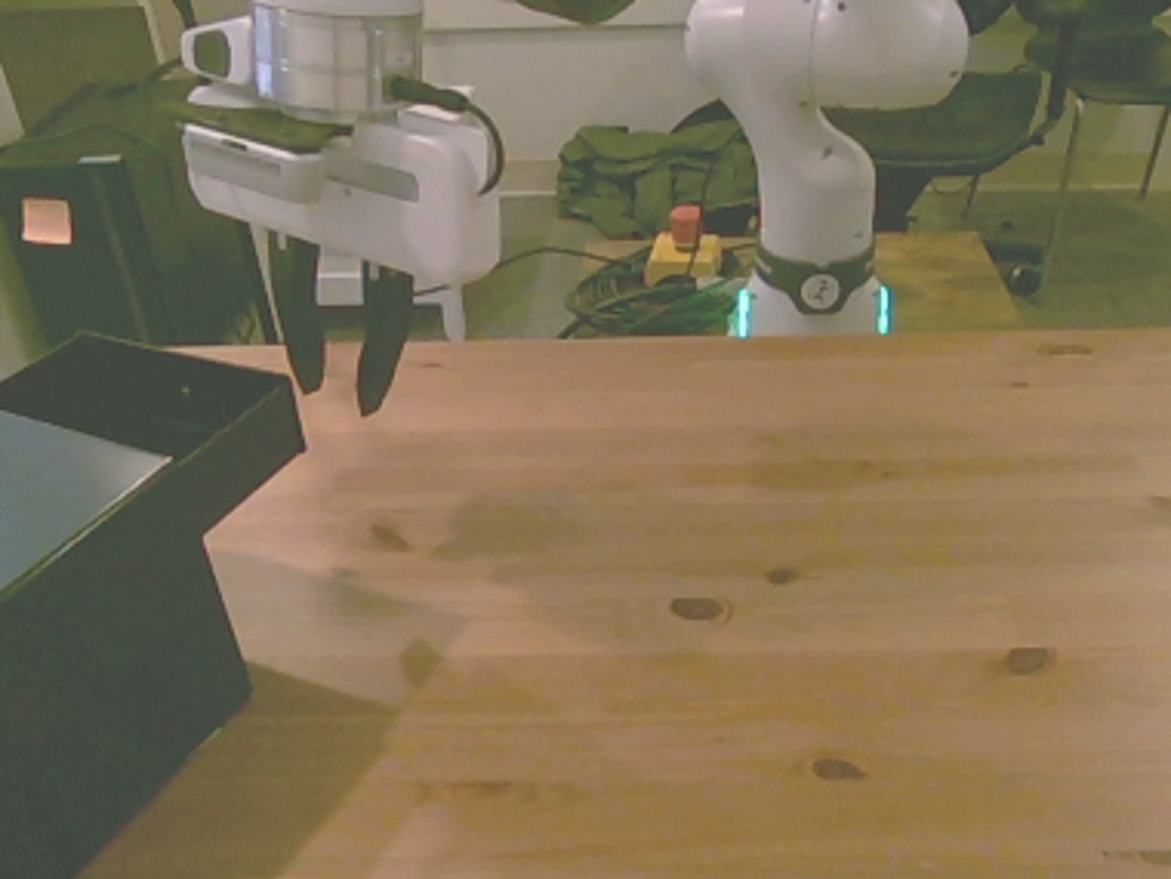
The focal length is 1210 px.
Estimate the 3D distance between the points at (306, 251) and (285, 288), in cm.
2.4
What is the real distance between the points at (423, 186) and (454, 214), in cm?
2.2
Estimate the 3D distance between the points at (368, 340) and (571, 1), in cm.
21.0
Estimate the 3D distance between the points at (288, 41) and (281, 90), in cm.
2.4
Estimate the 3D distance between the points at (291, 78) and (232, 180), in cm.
10.1
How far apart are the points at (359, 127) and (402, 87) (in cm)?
3.0
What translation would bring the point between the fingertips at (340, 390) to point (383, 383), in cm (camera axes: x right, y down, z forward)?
3.0, -0.3, -2.4
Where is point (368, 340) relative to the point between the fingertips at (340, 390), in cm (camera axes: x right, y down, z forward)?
2.5, -2.6, -4.1
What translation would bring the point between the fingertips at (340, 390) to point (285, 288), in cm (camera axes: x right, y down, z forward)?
-2.6, -5.7, -2.1
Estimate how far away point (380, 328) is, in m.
0.656
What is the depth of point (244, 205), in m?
0.668
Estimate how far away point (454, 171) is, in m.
0.588
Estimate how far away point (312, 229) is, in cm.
64.8
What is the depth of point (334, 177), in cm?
62.8
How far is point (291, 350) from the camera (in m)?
0.698
